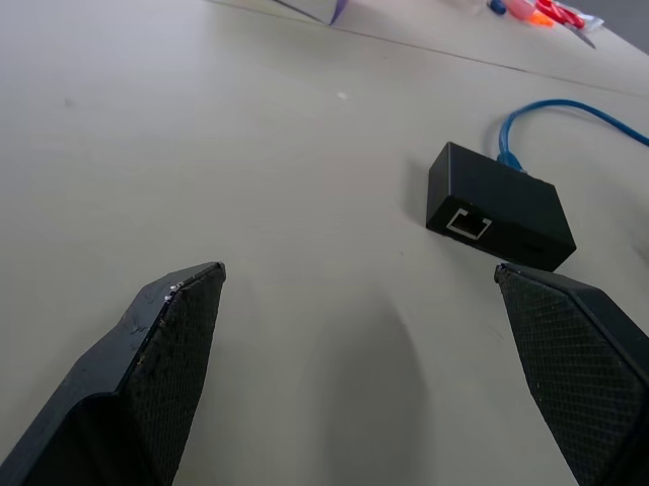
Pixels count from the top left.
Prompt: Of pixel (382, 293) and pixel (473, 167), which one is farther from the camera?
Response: That would be pixel (473, 167).

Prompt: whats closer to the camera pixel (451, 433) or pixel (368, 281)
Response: Pixel (451, 433), I think.

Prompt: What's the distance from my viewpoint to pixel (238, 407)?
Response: That's 97 mm.

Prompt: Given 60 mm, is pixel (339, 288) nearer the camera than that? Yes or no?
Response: no

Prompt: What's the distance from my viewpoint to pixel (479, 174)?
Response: Roughly 178 mm.

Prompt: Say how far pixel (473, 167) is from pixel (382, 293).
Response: Around 80 mm.

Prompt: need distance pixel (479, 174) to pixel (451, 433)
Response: That's roughly 112 mm.

